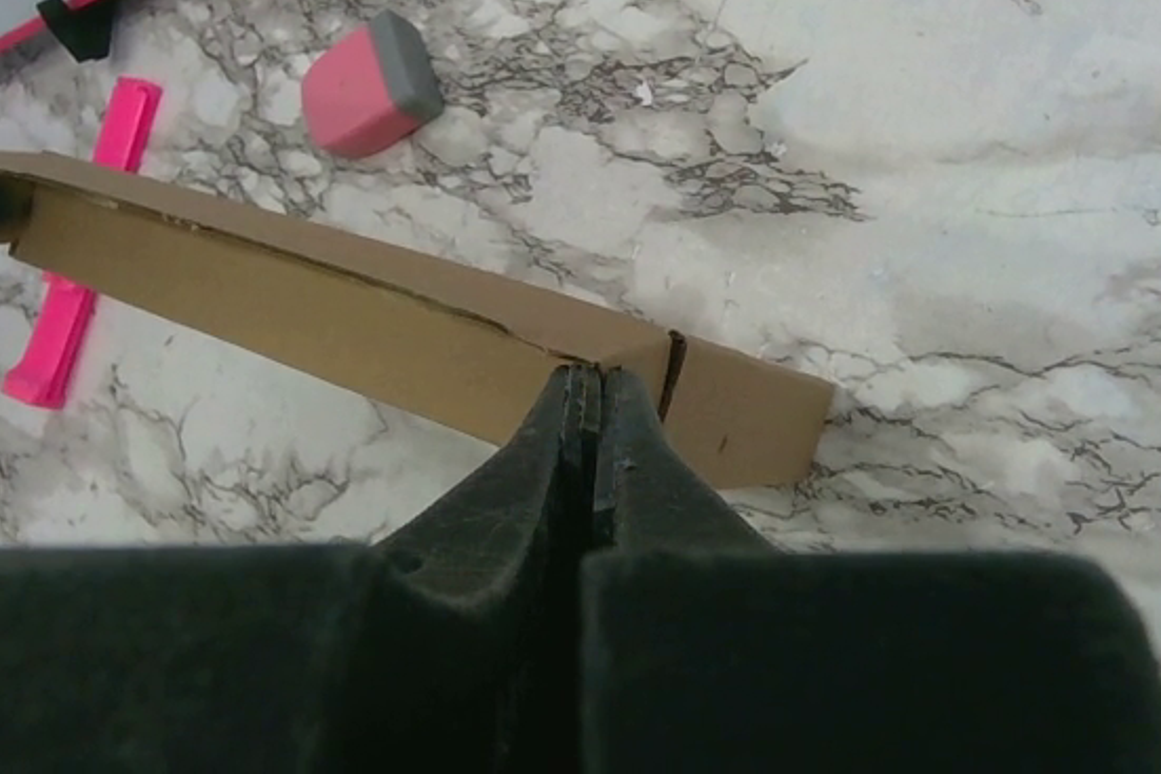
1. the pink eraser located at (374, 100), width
The pink eraser located at (374, 100) has a width of 5.6cm.
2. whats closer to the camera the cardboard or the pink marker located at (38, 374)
Looking at the cardboard and the pink marker located at (38, 374), the camera sits closer to the cardboard.
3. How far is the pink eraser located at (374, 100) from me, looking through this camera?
The distance between the camera and the pink eraser located at (374, 100) comes out to 34.9cm.
